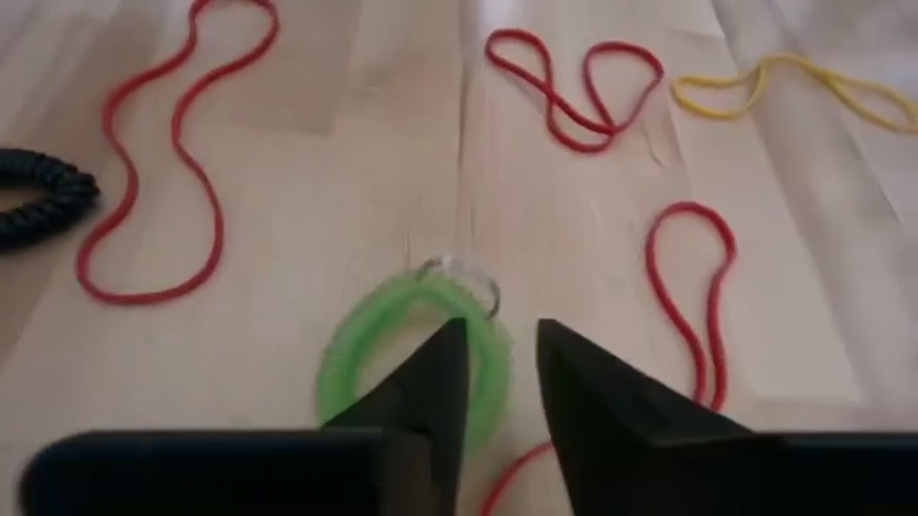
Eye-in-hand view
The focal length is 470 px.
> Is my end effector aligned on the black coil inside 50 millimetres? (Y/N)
N
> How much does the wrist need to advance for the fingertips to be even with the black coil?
About 27 millimetres.
